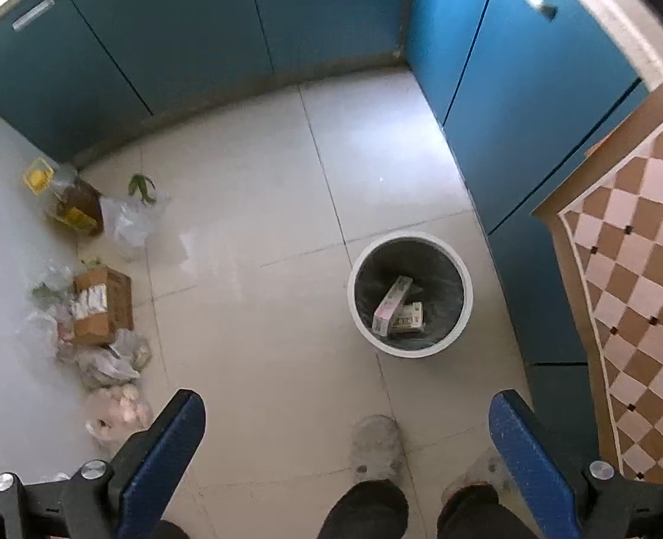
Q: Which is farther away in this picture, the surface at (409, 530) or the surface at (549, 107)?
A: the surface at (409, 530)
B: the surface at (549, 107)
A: A
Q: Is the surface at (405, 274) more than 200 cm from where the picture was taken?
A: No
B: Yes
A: A
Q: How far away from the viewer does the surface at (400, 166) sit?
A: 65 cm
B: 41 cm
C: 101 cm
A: C
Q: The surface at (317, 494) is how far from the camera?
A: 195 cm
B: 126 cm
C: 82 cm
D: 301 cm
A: C
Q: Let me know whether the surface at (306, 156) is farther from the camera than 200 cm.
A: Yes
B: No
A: B
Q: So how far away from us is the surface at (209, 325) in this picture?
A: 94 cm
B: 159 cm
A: A
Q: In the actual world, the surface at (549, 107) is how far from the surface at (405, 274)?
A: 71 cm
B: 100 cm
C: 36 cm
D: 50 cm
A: D
